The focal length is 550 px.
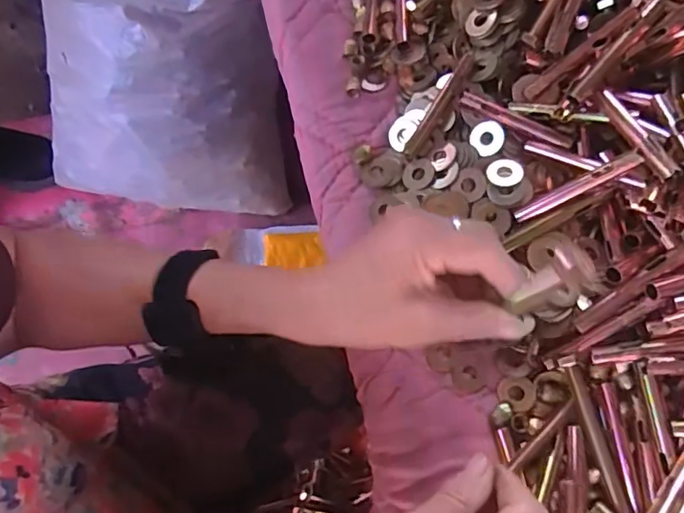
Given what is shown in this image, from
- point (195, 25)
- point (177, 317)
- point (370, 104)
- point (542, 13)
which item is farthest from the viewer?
point (195, 25)

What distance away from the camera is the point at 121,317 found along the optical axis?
1.071 ft

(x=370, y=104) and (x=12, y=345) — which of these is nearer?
(x=12, y=345)

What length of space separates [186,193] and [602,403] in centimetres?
65.7

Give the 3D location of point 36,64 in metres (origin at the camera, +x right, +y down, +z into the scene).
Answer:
(-0.595, -0.374, 1.046)

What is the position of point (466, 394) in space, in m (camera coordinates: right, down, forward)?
(0.086, 0.095, 0.379)

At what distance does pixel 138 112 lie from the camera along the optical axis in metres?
0.71

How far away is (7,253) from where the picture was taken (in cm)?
31.1

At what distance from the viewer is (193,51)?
0.68 m

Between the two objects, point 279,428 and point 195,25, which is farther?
point 195,25

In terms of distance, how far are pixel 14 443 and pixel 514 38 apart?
16.08 inches

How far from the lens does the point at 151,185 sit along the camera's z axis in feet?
2.69

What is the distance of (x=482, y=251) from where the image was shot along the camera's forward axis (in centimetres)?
28.7

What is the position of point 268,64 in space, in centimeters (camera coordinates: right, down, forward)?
(-11.0, -28.5, 81.0)

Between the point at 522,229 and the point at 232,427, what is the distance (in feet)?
0.85

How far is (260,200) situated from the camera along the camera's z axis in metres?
0.86

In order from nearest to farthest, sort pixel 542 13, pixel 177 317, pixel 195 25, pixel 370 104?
pixel 177 317 → pixel 542 13 → pixel 370 104 → pixel 195 25

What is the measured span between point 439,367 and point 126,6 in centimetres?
56.2

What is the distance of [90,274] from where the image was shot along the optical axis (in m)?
0.32

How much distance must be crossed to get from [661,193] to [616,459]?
6.69 inches

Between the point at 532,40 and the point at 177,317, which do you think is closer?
the point at 177,317

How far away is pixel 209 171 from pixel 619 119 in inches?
22.54

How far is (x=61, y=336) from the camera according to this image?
1.120 ft
